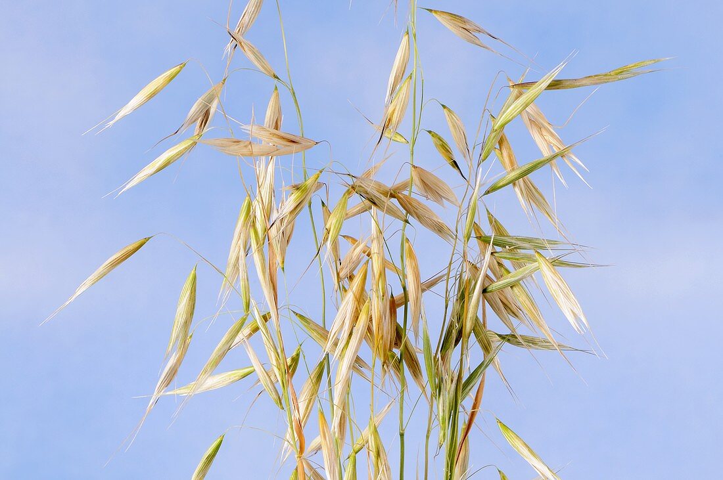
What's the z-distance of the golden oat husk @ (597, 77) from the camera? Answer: It's about 0.271 metres away.
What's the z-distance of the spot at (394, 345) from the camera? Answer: It's about 0.280 metres away.
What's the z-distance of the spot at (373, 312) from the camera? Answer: It's about 0.267 metres away.
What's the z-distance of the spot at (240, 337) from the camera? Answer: It's about 0.289 metres away.
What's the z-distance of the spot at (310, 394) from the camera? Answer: It's about 0.282 metres away.
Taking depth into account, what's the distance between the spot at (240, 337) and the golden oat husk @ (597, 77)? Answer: Best guess: 0.119 metres.
